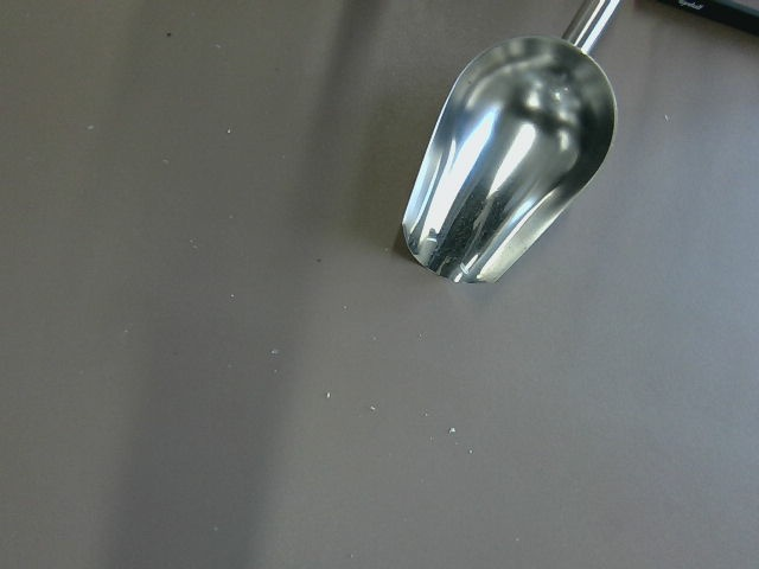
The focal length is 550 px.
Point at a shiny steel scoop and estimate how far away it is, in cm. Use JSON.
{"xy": [523, 133], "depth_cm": 33.1}
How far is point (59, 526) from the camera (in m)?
0.326
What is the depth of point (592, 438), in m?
0.350
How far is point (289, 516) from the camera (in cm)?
33.6
